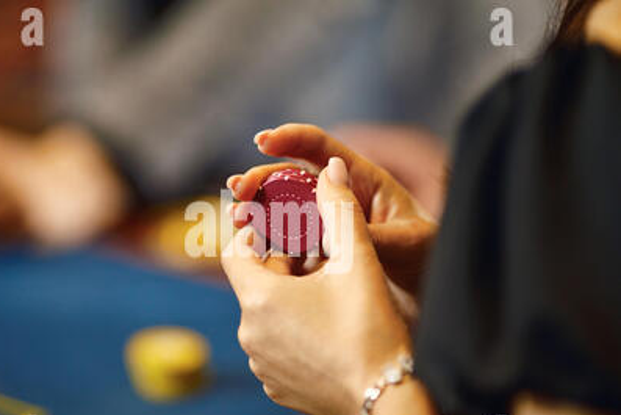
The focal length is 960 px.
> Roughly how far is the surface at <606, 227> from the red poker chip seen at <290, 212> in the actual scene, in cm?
Best guess: 14.1 centimeters.
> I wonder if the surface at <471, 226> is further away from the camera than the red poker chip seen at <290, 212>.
Nope
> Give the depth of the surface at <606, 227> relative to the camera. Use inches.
Somewhere near 11.8 inches.
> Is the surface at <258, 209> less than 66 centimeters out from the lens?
Yep
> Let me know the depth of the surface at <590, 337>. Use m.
About 0.295 meters from the camera.
